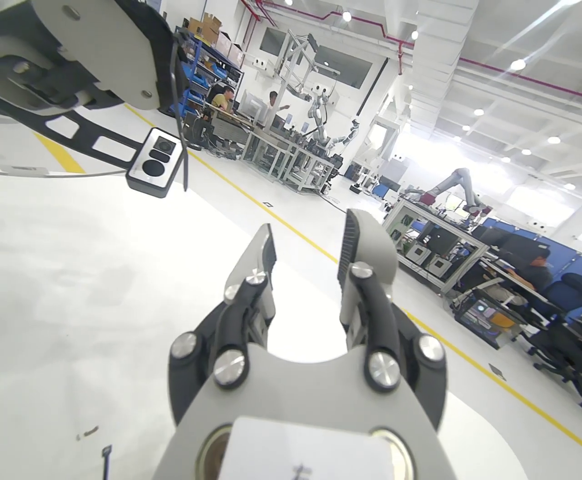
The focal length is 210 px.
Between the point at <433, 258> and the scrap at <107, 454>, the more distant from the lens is the point at <433, 258>.
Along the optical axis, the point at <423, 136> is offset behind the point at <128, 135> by 3.3m.
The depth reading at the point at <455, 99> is 5.2m.
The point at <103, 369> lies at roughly 0.2m from the camera.
